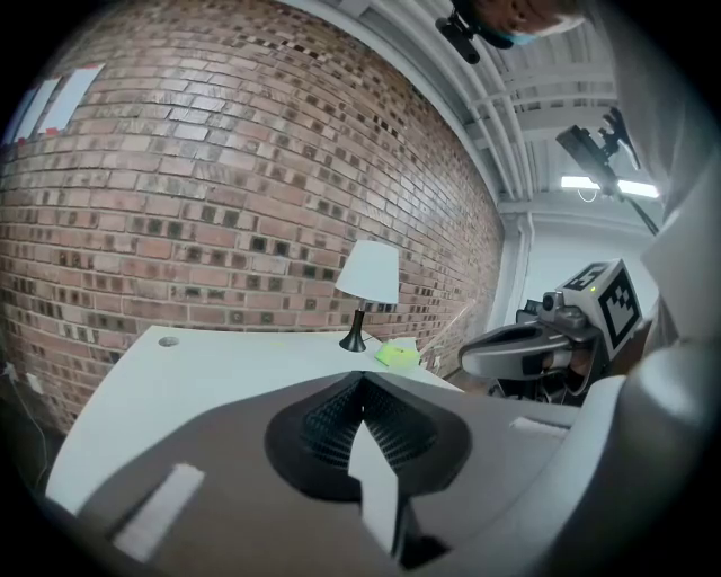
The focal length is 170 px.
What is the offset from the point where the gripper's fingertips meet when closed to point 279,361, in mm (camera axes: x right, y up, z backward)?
(-213, -138, -290)

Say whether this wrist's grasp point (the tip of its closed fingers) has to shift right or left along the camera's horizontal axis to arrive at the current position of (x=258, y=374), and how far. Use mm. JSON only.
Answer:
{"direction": "left", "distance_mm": 231}

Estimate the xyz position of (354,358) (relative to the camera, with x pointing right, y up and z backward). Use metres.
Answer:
(-0.015, -0.223, -0.510)

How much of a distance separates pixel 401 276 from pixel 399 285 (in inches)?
1.98

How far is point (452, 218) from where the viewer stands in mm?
1142

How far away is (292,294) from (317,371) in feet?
0.948

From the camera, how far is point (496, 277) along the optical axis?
2.397 metres

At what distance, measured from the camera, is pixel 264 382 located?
305 millimetres

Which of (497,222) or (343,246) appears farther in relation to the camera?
(497,222)

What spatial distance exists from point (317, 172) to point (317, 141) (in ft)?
0.429

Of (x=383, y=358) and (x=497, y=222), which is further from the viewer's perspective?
(x=497, y=222)

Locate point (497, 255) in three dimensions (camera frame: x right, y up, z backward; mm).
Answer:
(2194, 518, -2246)

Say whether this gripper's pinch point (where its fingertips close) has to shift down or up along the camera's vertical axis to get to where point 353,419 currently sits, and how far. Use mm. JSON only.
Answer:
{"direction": "down", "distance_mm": 29}

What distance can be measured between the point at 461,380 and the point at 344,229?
217.0cm

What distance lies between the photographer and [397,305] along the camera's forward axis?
924mm

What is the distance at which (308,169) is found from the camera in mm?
515

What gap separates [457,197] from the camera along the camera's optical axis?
3.827 ft

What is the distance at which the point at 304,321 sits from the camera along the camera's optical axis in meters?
0.624

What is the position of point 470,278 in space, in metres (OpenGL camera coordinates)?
(1.144, 0.091, -1.571)

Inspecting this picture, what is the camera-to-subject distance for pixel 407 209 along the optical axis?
836 mm

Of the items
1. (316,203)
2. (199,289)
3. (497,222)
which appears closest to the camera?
(199,289)

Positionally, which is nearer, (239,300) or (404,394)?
(404,394)

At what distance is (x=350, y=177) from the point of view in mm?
616

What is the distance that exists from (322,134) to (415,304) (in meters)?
0.989

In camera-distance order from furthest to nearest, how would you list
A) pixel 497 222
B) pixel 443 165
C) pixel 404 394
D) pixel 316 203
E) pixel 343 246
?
pixel 497 222 → pixel 443 165 → pixel 343 246 → pixel 316 203 → pixel 404 394

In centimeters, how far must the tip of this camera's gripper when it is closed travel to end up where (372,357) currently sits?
46.5

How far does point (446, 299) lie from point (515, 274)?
6.793 feet
